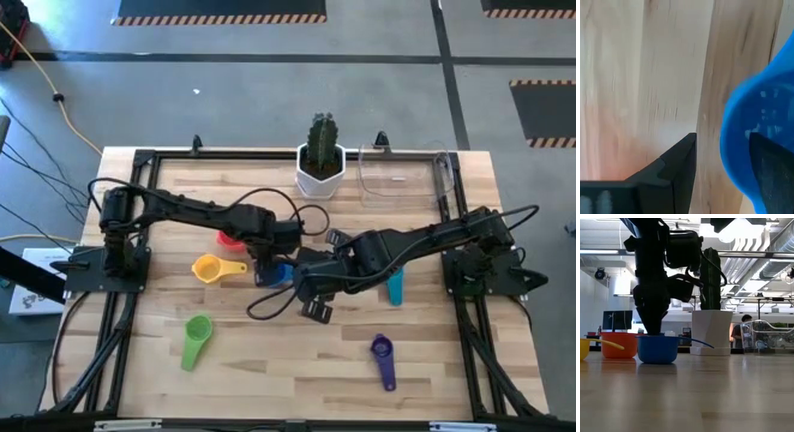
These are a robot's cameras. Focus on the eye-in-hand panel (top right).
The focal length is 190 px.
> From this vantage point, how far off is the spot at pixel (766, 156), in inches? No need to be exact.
3 in.
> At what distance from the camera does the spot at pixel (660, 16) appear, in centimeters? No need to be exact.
13 cm.
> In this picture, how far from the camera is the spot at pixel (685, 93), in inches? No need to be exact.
5 in.
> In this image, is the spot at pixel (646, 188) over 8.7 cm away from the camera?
No.
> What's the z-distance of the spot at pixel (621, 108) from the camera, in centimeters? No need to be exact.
15 cm.
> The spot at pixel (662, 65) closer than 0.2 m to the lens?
Yes.
